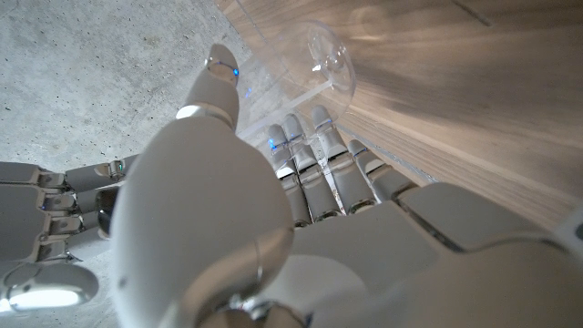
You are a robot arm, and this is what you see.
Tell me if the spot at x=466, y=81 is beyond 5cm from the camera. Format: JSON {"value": true}
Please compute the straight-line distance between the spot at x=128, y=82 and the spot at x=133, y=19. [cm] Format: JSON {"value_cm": 13.8}
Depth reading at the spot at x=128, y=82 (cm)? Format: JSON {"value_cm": 53.5}
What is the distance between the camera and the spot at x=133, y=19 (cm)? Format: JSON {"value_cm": 48.8}
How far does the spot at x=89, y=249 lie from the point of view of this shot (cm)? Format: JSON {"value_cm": 16.0}
